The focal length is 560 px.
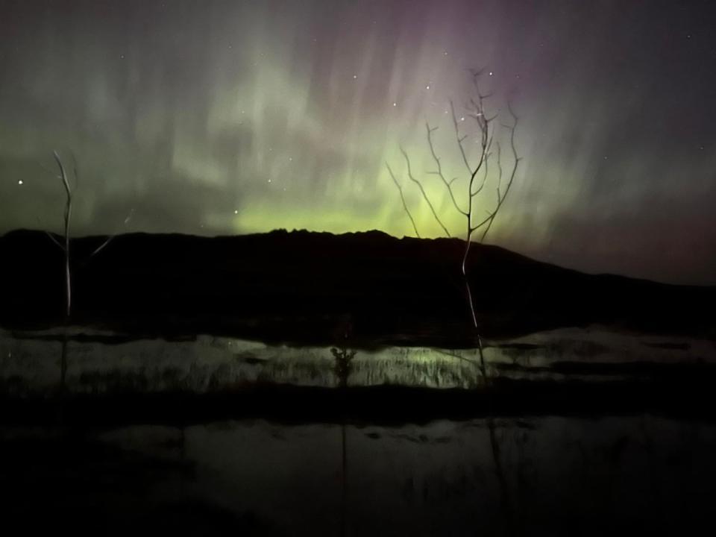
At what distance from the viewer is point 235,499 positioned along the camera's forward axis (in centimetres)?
412

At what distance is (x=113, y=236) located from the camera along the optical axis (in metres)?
8.45

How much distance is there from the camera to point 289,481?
15.0 feet

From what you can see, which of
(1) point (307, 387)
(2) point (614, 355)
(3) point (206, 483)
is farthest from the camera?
(2) point (614, 355)

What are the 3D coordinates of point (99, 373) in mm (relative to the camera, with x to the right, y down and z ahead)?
(-3502, 1420, 7613)

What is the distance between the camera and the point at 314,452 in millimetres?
5301

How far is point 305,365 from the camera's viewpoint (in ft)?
28.3

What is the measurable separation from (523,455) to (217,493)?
9.55ft

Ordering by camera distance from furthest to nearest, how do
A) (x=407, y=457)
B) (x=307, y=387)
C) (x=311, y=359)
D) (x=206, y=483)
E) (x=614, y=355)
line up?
(x=614, y=355)
(x=311, y=359)
(x=307, y=387)
(x=407, y=457)
(x=206, y=483)

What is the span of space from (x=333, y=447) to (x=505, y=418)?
2.48 m

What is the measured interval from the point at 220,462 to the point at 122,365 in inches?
152

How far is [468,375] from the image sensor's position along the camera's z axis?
8617mm

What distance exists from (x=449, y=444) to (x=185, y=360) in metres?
4.51

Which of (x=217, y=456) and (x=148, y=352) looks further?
(x=148, y=352)

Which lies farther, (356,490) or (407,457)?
(407,457)

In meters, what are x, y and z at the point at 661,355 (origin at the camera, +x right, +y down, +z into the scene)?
(5.67, 1.62, 10.50)

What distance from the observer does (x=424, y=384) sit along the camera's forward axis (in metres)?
8.14

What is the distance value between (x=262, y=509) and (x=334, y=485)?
0.78 metres

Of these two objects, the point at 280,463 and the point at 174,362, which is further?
the point at 174,362

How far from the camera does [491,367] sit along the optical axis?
9328mm

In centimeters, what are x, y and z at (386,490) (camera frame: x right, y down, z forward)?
(23, 179, 452)

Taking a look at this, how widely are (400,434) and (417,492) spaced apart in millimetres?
1633

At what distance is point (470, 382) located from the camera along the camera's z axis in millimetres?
8242
